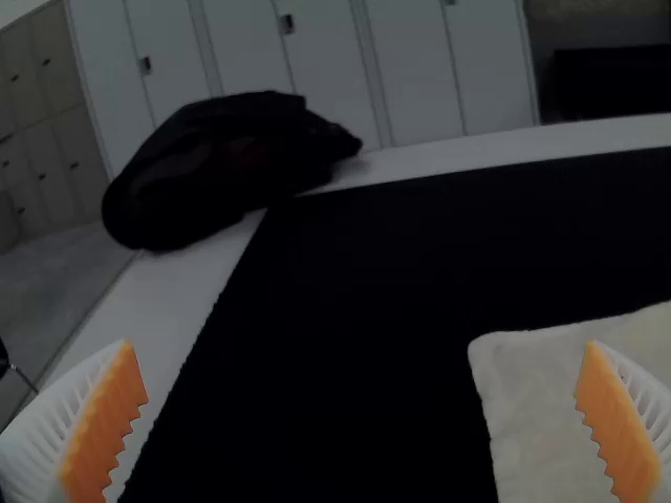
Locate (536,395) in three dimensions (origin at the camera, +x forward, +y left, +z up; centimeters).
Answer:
(39.1, -12.2, -9.6)

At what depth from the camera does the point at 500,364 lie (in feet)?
1.419

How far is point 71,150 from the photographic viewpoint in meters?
3.574

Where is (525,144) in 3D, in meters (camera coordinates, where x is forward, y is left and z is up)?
(0.976, -0.284, 0.209)

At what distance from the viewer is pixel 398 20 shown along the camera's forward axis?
3.123 meters

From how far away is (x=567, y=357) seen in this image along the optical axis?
16.49 inches

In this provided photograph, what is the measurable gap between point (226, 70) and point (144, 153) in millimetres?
2584

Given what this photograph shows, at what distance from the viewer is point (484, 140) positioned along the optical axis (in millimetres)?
1036

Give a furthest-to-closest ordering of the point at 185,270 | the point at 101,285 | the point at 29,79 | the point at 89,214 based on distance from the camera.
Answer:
1. the point at 89,214
2. the point at 29,79
3. the point at 101,285
4. the point at 185,270

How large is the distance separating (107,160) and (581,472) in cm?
392.1

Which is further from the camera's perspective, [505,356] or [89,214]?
[89,214]

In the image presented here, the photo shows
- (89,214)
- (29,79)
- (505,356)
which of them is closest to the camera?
(505,356)

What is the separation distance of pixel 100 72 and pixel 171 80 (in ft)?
1.835

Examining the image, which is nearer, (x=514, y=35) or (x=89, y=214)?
(x=514, y=35)

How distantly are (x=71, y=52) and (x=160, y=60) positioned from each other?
72.8cm

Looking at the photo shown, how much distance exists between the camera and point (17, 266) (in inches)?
137.96

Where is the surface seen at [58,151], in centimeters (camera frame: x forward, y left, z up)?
(357.6, 224.3, 80.6)

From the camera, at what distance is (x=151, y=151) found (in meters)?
0.953

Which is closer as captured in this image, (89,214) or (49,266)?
(49,266)

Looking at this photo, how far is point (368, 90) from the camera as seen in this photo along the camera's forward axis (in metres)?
3.350

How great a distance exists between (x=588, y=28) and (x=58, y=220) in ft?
13.646

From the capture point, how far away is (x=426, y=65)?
3.252 metres

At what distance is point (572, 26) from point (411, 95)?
4.334 ft
